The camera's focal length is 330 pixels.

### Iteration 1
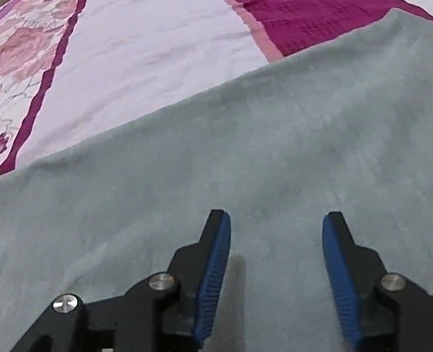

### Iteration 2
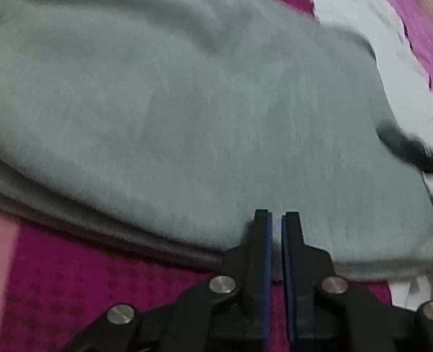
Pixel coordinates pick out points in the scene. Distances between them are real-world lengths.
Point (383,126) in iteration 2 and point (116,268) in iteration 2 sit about 8.2 inches from each other.
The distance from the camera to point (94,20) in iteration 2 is 4.9 inches.
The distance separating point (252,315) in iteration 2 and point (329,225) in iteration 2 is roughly 3.5 inches.
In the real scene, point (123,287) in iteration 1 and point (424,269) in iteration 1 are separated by 4.9 inches, point to point.
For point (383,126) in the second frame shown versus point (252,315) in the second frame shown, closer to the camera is point (252,315) in the second frame shown.
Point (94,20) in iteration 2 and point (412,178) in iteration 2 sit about 8.9 inches from each other.
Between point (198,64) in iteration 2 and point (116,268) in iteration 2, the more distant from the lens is point (198,64) in iteration 2.
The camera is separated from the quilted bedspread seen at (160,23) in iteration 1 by 13.0 inches.
